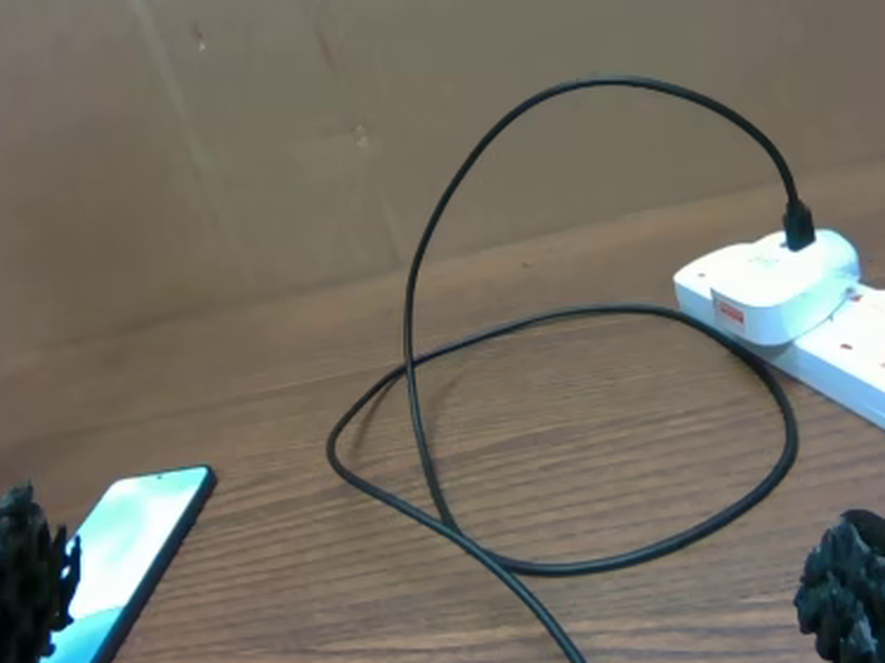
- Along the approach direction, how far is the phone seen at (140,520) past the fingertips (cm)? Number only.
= 25.9
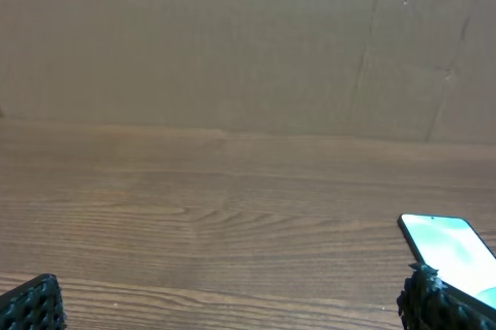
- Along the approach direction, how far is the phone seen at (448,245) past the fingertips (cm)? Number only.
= 20.7
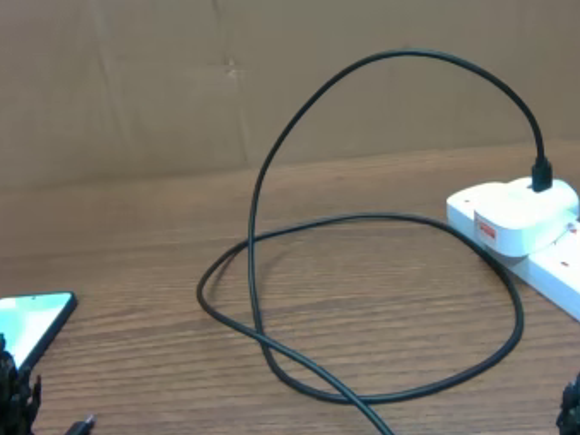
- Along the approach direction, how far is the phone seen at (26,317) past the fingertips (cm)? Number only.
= 27.6
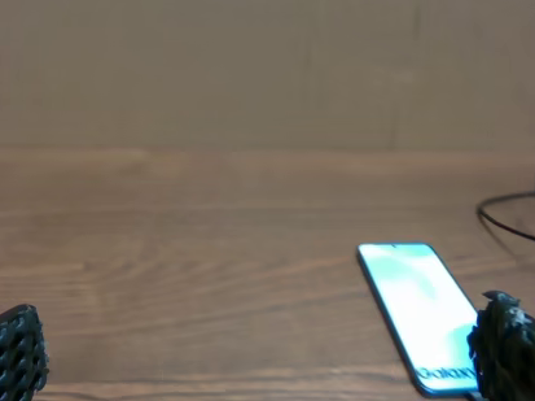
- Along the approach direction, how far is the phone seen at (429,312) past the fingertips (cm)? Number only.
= 18.4
